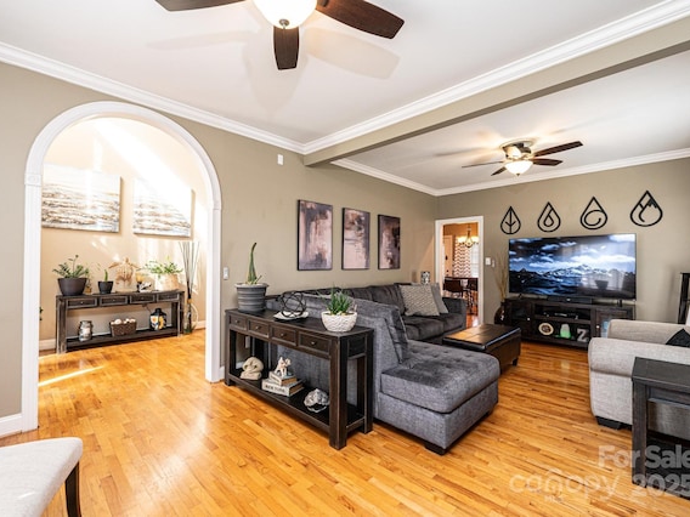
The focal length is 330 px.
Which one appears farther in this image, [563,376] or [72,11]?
[563,376]

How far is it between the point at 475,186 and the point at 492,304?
223 centimetres

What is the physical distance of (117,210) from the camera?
202 inches

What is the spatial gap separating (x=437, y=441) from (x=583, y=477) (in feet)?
2.73

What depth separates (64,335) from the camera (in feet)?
13.9

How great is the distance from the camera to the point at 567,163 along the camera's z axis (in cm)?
504

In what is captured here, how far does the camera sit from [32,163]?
96.1 inches

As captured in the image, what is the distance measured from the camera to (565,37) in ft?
7.41

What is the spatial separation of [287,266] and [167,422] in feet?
6.97

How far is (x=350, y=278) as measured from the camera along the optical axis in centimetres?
509

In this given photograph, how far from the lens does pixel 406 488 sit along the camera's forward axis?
6.14 ft

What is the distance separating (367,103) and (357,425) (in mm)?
2810

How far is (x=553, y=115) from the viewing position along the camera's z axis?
3433mm

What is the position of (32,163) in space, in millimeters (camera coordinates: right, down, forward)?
(-2383, -726, 2440)

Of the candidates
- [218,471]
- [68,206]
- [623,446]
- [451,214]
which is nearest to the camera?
[218,471]

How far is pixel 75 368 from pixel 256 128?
11.4ft

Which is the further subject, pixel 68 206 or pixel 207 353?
pixel 68 206

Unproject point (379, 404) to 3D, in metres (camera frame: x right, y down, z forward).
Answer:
(0.26, 1.12, 2.54)

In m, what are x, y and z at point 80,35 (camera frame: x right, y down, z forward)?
(-1.82, -1.54, 2.22)

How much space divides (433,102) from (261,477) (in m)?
3.20

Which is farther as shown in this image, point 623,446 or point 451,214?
point 451,214

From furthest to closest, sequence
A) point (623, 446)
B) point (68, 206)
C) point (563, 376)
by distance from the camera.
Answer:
point (68, 206) → point (563, 376) → point (623, 446)

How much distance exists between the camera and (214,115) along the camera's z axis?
3419 mm
